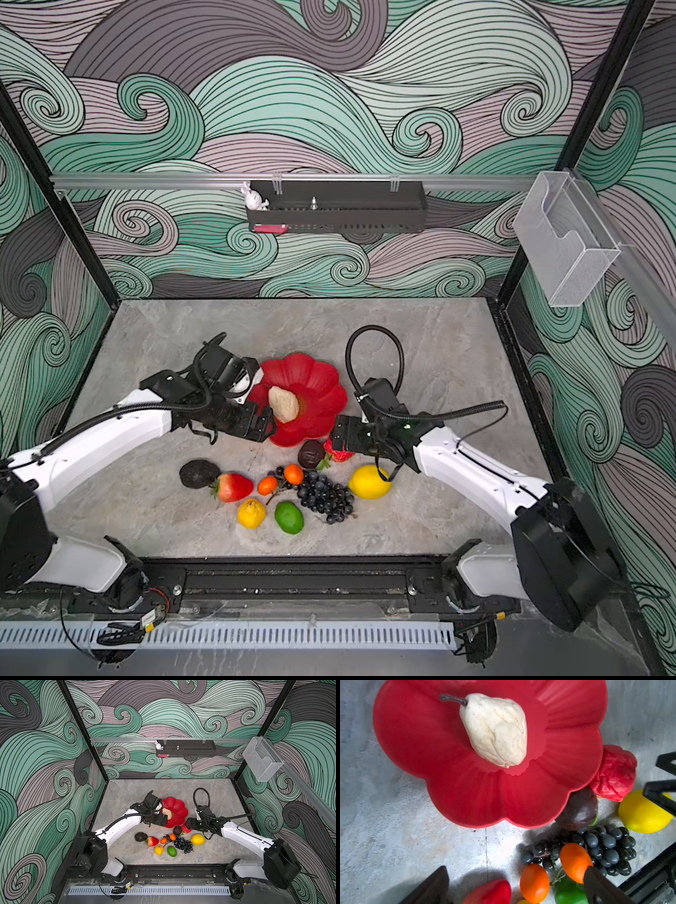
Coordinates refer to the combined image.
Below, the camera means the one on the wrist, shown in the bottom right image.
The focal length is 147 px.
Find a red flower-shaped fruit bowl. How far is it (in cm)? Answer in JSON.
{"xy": [450, 780], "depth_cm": 15.8}
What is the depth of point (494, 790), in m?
0.189
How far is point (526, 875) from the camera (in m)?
0.200
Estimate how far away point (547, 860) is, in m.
0.211
